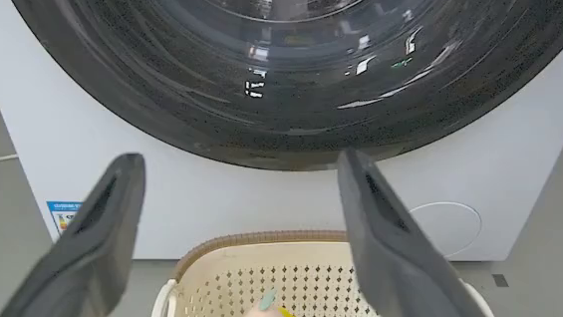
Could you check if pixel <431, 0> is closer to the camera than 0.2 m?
no

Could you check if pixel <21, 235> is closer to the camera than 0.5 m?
no

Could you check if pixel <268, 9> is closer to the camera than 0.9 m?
yes

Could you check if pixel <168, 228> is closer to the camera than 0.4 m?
no

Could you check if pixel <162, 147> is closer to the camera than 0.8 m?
yes

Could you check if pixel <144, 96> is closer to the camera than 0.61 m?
yes

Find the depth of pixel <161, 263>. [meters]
0.684 m

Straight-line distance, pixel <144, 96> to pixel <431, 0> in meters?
0.276 m

